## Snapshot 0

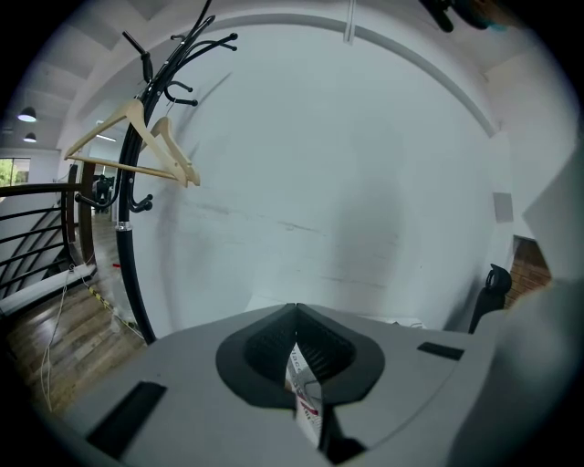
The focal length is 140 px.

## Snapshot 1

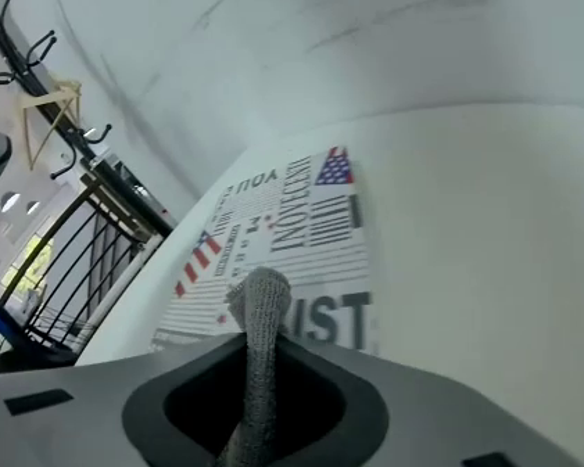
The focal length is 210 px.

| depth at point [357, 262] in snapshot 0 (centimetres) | 45.5 |
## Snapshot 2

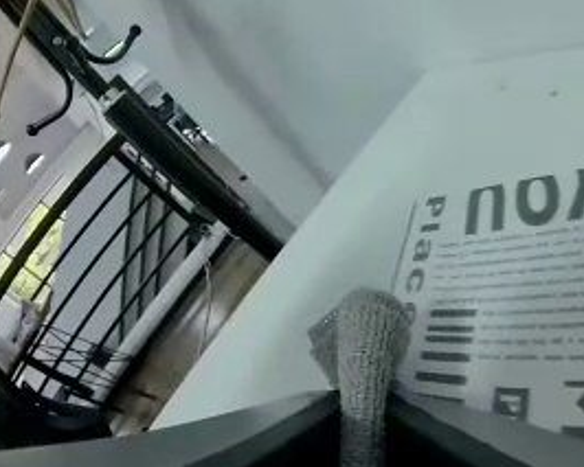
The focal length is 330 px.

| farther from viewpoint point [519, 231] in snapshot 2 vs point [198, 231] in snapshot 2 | point [198, 231] in snapshot 2 |
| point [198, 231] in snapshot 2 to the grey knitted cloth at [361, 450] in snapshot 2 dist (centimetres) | 251.2 |
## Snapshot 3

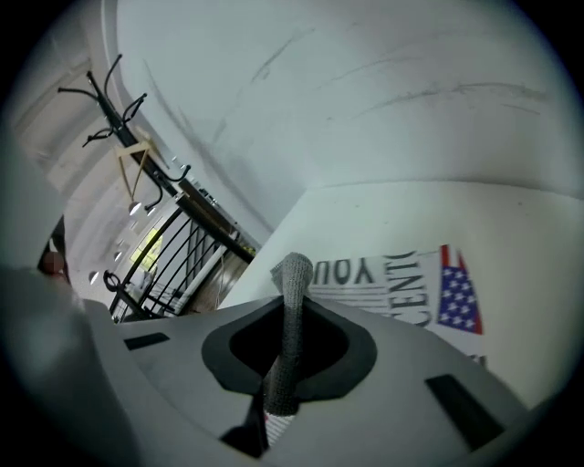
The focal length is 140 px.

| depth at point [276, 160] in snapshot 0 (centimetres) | 40.4 |
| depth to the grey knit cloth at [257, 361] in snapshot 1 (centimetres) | 8.9 |
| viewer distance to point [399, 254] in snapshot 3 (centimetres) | 10.5 |
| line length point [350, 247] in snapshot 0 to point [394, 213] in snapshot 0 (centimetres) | 20.8 |
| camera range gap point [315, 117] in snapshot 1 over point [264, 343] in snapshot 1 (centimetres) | 26.6 |
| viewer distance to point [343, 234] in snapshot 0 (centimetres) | 43.9 |
